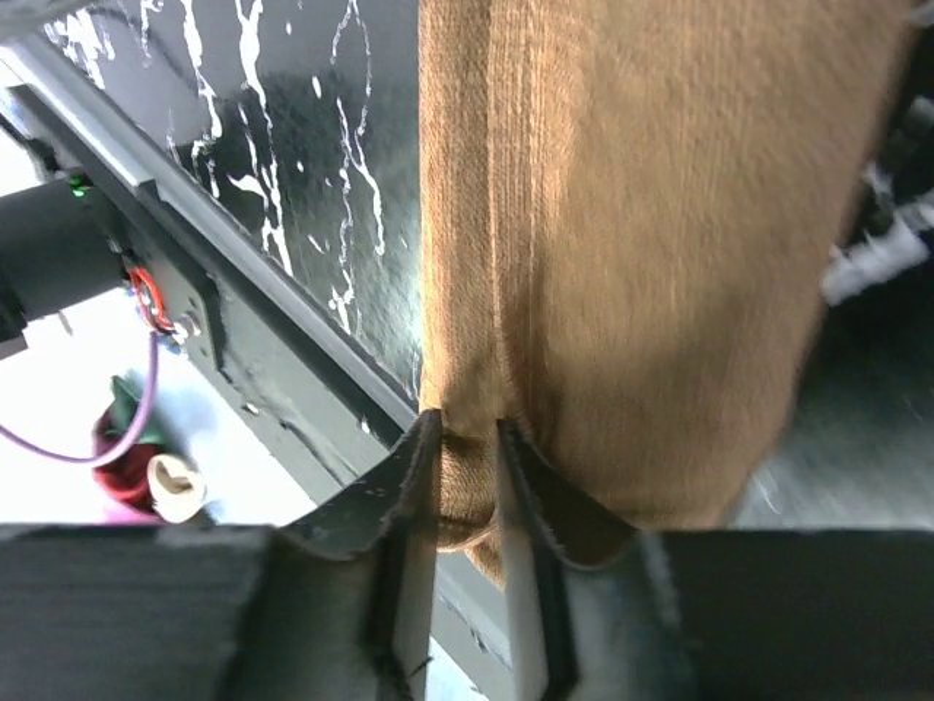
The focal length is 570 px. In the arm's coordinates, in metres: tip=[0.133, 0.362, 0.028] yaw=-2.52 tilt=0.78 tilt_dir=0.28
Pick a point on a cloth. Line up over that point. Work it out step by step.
Cloth: at (644, 164)
Where the gripper would land: (507, 400)
Offset right in the picture ~ 0.032 m
Offset up in the picture ~ 0.074 m
Picture right, in the arm's axes = (cos(yaw), sin(yaw)) = (cos(-2.52), sin(-2.52)) = (-0.813, -0.582)
Picture up, in the arm's axes = (-sin(yaw), cos(yaw)) = (0.582, -0.813)
Move = offset right * picture right + offset up * picture up = 0.032 * (-0.813, -0.582) + 0.074 * (0.582, -0.813) = (0.017, -0.079) m
Goal = tip + move = (0.133, 0.362) + (0.017, -0.079) = (0.150, 0.283) m
Distance to move = sqrt(0.017**2 + (-0.079)**2) = 0.081 m
Lined up to begin with (within 0.02 m)? 0.081 >= 0.02, so no
